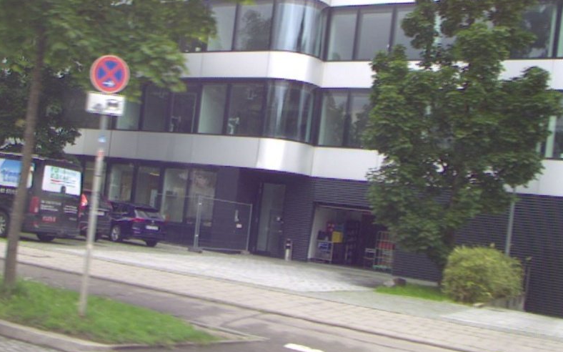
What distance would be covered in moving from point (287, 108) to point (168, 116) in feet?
18.6

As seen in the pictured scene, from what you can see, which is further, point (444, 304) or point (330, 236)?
point (330, 236)

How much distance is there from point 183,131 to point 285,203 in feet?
20.4

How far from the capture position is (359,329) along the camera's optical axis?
979 centimetres

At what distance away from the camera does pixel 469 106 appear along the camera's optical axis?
20548mm

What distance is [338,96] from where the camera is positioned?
3000 cm

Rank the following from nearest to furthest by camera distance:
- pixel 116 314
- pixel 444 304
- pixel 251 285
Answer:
pixel 116 314 < pixel 251 285 < pixel 444 304

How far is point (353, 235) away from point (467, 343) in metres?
22.7

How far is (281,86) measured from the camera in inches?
1088

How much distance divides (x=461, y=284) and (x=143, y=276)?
8.20 metres

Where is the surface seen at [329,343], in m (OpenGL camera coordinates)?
(0.57, -1.97, -8.63)

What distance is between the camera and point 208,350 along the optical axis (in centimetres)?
772

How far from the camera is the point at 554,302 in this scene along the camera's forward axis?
79.9ft

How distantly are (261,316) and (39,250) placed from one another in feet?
24.6

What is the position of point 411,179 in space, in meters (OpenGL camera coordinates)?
(3.35, -0.12, -19.24)

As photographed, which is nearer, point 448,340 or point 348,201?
point 448,340

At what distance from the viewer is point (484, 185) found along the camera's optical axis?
19576mm

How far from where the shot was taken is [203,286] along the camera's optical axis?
40.4 feet

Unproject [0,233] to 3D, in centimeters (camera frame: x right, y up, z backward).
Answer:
(-752, -145, -1808)

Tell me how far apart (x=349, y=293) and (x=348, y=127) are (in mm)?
14041

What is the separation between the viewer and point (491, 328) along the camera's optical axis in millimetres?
11403

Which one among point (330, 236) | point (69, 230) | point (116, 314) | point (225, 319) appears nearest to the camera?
point (116, 314)

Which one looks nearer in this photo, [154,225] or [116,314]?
[116,314]
